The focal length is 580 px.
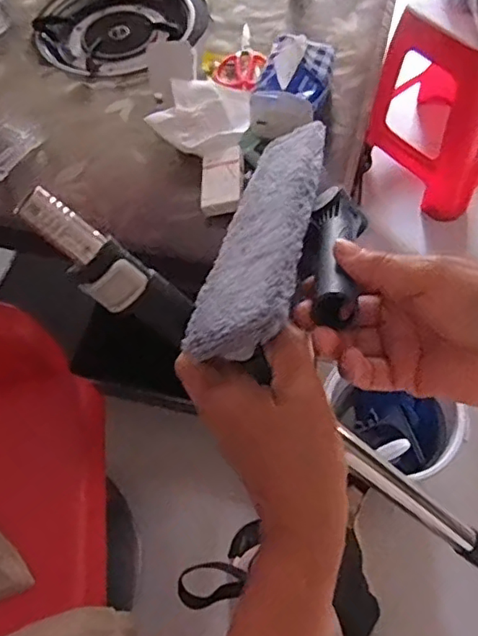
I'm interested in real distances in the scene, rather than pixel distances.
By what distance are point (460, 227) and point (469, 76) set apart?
1.335ft

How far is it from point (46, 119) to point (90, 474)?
567 millimetres

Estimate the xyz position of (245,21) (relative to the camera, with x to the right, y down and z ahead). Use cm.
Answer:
(1.2, -51.0, 99.0)

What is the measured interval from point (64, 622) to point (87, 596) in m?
0.080

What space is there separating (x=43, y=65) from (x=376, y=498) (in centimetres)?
103.4

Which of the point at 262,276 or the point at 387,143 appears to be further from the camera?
the point at 387,143

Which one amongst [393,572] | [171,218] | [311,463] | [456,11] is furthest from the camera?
[456,11]

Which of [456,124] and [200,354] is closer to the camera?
[200,354]

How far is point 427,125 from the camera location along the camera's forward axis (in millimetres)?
1804

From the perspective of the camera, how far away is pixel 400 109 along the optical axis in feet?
6.151

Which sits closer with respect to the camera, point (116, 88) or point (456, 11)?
point (116, 88)

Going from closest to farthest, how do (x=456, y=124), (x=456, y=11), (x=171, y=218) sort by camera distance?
(x=171, y=218)
(x=456, y=11)
(x=456, y=124)

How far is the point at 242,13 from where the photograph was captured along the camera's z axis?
39.53 inches

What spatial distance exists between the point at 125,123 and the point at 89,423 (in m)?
0.488

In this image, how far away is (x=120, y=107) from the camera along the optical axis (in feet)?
2.949

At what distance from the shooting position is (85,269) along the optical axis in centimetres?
28.5

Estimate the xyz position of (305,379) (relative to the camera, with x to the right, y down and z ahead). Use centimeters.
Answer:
(3.2, 2.9, 27.4)

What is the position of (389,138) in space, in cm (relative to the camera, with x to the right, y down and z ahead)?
(42.3, -50.3, 159.9)

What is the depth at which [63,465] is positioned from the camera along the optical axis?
36.82 inches

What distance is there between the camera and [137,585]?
124.2cm

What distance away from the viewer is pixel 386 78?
1498 millimetres

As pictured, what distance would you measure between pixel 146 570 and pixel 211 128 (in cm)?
93.9

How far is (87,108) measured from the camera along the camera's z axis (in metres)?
0.903
